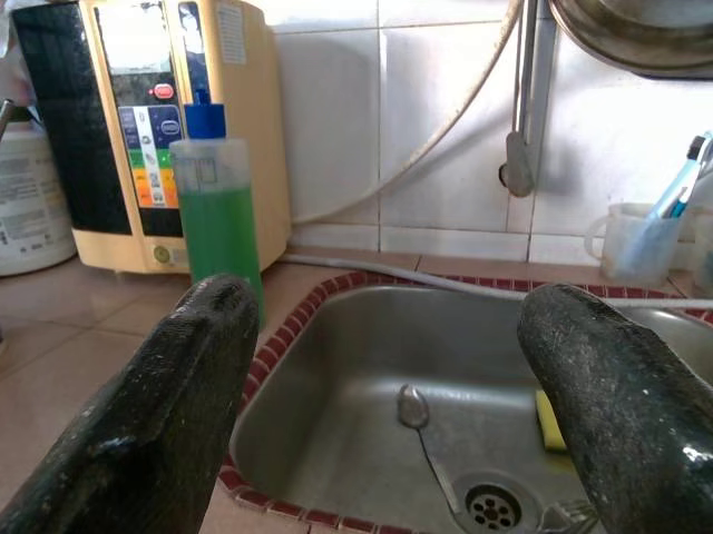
Seen from the camera, of the surface at (55, 56) and the surface at (460, 383) the further one is the surface at (460, 383).
Relative to the camera, the surface at (84, 284) sits at a depth of 52.8 centimetres.
For the surface at (574, 116) versus the surface at (8, 414), closer to the camera is the surface at (8, 414).
The image puts the surface at (351, 254) at a depth of 60.2 centimetres.
The camera is separated from the surface at (425, 114) by 53.9 centimetres.
A straight line from the surface at (8, 414) to the surface at (351, 254) would be 39.2 centimetres long.
The distance from the surface at (574, 116) to the surface at (84, 284) is 60.1 centimetres.
